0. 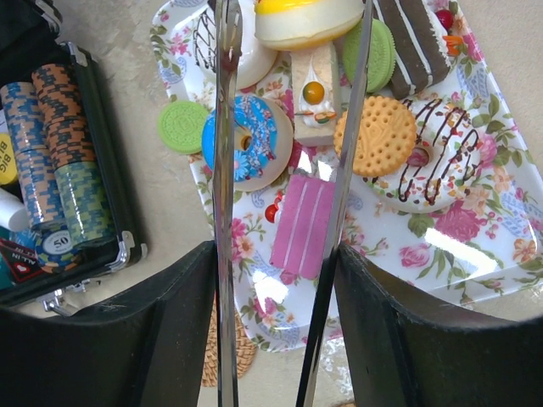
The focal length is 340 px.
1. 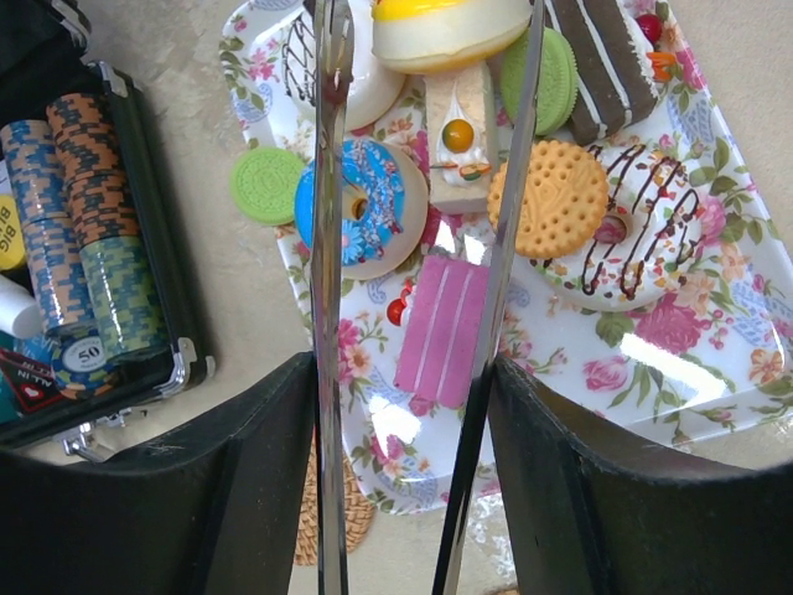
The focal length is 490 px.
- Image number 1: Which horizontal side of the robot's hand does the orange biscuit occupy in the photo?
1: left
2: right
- 2: right
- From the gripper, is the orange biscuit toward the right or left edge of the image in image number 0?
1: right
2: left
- 1: right
